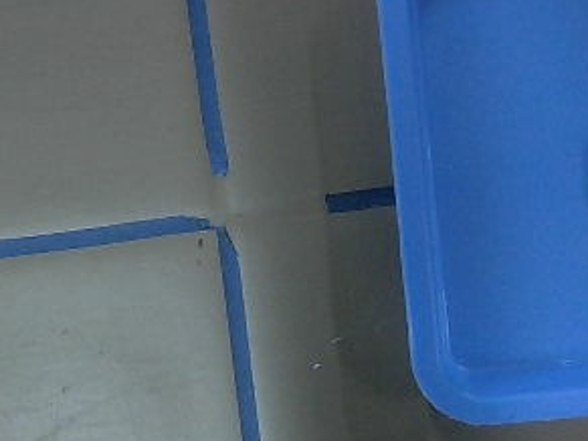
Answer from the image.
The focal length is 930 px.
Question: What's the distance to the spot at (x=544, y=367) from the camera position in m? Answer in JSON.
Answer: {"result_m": 0.518}

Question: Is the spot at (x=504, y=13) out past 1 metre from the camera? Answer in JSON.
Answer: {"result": false}

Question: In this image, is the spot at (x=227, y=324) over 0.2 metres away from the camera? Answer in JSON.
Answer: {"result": true}

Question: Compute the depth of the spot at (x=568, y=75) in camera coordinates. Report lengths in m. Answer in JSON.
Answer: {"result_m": 0.518}

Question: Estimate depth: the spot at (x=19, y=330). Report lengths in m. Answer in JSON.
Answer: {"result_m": 0.515}

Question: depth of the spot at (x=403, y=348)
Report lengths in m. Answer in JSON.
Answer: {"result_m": 0.521}

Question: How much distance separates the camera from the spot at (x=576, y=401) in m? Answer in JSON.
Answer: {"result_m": 0.489}

